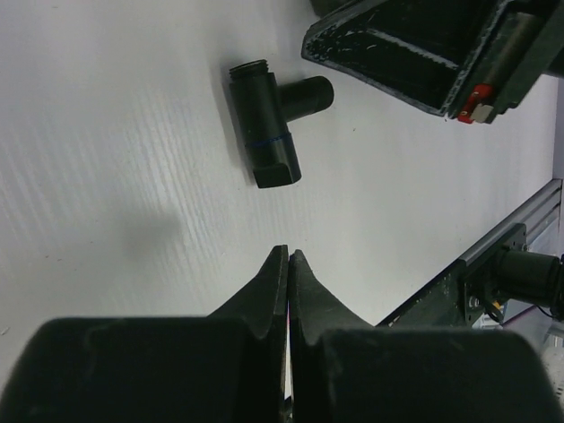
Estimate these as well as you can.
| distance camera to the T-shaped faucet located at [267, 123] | 17.5 centimeters |
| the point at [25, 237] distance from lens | 13.4 centimeters |
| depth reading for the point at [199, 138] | 17.5 centimeters |
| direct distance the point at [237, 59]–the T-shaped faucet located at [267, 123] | 4.0 centimeters |
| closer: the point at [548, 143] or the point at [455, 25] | the point at [455, 25] |
